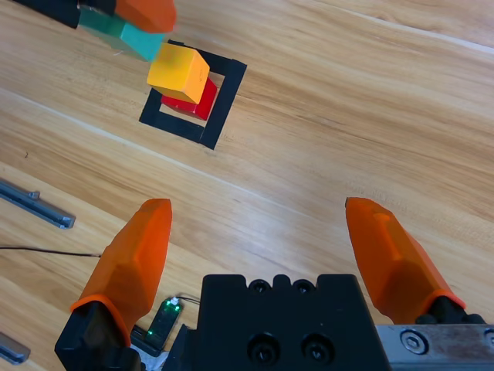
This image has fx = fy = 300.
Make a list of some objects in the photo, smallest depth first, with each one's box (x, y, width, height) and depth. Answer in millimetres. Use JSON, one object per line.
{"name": "metal rail", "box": [376, 324, 118, 47], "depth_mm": 70}
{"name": "yellow cube", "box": [147, 43, 62, 61], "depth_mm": 264}
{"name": "red cube", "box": [161, 78, 57, 43], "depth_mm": 328}
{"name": "black square frame", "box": [139, 49, 108, 101], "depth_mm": 342}
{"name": "metal rail", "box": [0, 179, 76, 50], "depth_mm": 378}

